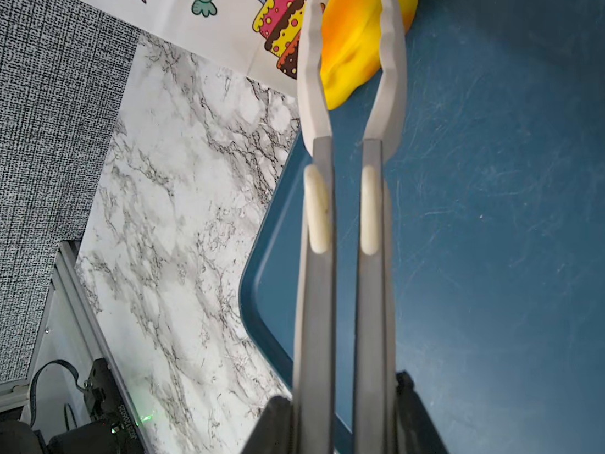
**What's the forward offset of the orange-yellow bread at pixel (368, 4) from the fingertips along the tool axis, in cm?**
Roughly 16.2 cm.

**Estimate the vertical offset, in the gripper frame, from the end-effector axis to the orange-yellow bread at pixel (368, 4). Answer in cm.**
Up 9.1 cm.

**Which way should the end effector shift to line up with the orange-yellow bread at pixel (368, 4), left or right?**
Right.

